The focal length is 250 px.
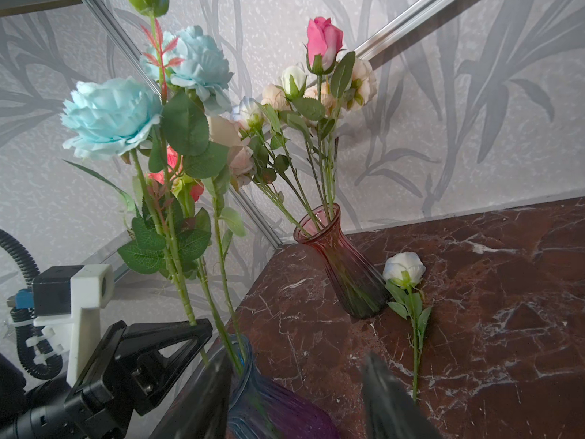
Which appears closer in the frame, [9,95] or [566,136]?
[566,136]

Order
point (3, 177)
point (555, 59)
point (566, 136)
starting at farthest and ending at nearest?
point (3, 177) → point (566, 136) → point (555, 59)

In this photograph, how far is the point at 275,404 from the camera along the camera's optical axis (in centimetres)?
30.9

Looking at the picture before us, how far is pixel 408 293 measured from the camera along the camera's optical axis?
480mm

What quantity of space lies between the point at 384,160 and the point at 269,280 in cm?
51.1

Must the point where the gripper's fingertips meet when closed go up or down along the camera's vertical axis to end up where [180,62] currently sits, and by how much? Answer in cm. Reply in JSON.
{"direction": "up", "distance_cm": 16.3}

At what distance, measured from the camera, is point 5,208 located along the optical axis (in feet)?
1.850

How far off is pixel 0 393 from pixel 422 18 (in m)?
0.647

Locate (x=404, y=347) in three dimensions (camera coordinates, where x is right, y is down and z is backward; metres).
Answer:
(0.189, 0.202, -0.413)

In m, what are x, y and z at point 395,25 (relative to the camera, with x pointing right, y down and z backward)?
(0.173, -0.306, -0.417)

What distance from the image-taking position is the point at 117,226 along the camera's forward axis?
2.308 feet

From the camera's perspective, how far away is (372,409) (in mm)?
79

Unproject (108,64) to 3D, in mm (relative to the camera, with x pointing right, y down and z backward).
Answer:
(-555, -437, -749)

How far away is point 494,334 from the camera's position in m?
0.352

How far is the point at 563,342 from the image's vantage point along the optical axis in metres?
0.305

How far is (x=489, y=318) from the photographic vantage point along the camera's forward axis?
0.371m

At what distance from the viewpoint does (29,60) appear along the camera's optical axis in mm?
629

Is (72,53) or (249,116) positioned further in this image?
(72,53)

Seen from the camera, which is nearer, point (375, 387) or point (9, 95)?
point (375, 387)

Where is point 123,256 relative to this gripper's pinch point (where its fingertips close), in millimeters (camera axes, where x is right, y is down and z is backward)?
(-152, -20, -130)

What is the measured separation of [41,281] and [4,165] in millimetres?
627

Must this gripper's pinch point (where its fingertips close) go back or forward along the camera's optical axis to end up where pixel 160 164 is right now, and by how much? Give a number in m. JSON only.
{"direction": "forward", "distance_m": 0.104}

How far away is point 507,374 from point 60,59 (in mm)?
1137

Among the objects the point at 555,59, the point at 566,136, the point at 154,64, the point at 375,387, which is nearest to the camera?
the point at 375,387

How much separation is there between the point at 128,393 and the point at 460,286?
0.494 m

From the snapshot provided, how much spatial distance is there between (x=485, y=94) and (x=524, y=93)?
0.178 ft

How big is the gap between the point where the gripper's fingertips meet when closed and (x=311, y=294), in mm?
585
